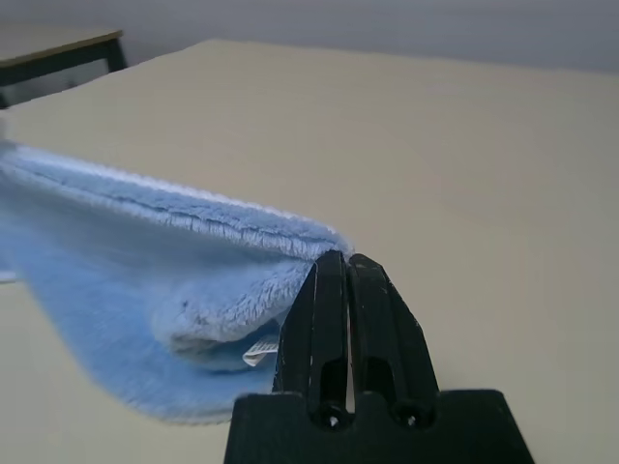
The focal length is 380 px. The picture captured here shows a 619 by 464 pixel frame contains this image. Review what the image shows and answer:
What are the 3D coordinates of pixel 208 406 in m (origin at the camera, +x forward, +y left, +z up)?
(0.198, 0.050, -0.091)

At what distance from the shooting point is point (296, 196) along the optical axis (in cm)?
37.3

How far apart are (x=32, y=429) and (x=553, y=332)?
1.049 ft

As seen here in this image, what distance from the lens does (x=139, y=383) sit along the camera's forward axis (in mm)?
208

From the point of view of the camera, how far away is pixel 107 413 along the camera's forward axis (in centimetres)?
21.0

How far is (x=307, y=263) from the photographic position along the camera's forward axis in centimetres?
13.8

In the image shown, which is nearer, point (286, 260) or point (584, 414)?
point (286, 260)

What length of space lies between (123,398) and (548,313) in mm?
273

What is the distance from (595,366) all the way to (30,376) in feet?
1.136

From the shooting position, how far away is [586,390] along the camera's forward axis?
0.214m

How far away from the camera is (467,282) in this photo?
280 millimetres

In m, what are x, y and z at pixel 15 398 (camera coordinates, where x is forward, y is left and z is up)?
(0.227, 0.173, -0.100)

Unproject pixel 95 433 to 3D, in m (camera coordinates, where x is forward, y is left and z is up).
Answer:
(0.206, 0.114, -0.110)

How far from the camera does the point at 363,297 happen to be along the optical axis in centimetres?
9.5

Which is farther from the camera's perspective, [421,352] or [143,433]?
[143,433]

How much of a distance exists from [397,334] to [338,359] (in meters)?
0.014

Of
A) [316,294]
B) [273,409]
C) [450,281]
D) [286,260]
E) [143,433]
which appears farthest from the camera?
[450,281]

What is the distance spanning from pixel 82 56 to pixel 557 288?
1.522m

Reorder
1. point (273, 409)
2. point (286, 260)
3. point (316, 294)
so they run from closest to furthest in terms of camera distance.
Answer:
1. point (273, 409)
2. point (316, 294)
3. point (286, 260)

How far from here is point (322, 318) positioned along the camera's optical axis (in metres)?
0.089

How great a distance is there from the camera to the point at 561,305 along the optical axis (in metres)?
0.262

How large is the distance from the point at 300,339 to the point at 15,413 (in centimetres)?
23.0

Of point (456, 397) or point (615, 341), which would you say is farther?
point (615, 341)
